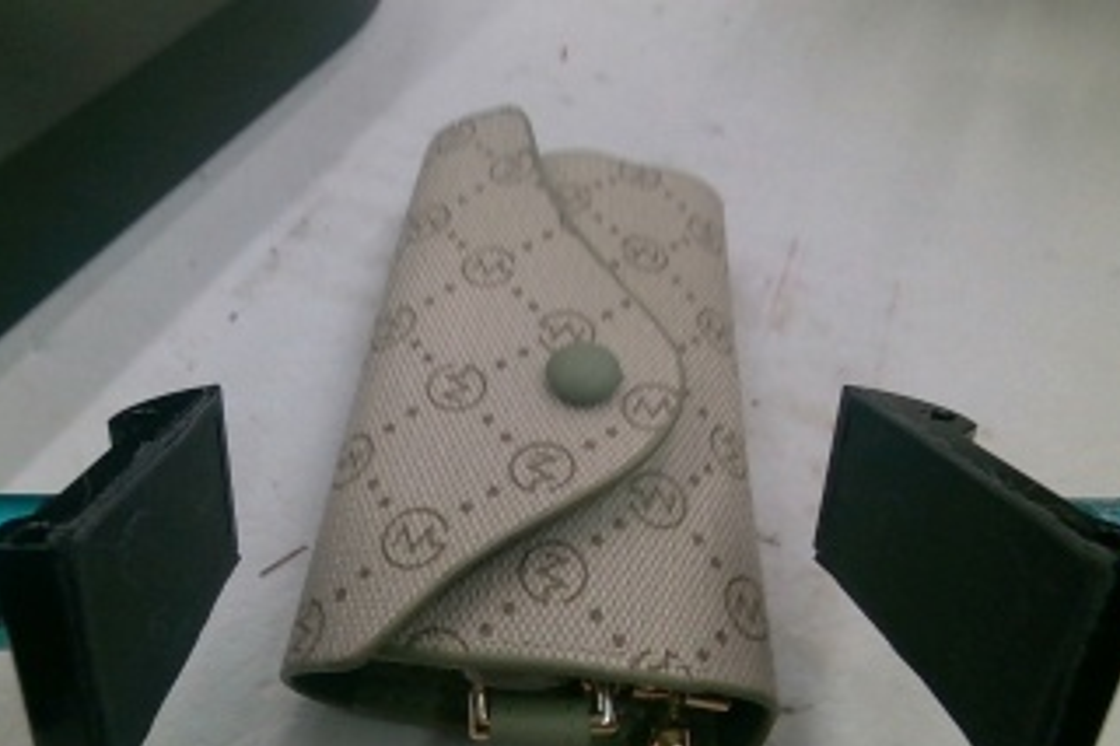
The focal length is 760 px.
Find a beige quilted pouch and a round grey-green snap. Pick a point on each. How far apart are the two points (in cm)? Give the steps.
Beige quilted pouch: pixel (533, 604), depth ≈ 9.4 cm
Round grey-green snap: pixel (586, 376), depth ≈ 10.7 cm
Difference across the image ≈ 3.0 cm
Depth difference = 10.7 - 9.4 = 1.3 cm
Straight-line distance = √(difference across the image² + depth difference²) = √(3.0² + 1.3²) = 3.3 cm
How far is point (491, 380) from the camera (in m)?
0.109
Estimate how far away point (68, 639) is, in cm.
6.4
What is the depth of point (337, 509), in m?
0.104
